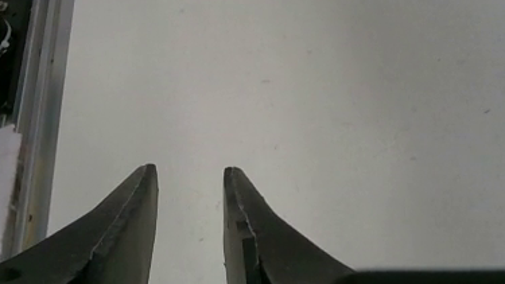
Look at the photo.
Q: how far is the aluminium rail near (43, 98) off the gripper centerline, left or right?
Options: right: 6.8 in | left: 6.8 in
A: left: 6.8 in
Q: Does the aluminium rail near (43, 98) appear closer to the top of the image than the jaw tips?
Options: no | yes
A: yes
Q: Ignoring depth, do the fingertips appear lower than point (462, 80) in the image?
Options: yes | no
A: yes
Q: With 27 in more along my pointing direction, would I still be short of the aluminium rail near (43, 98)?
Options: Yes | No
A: No
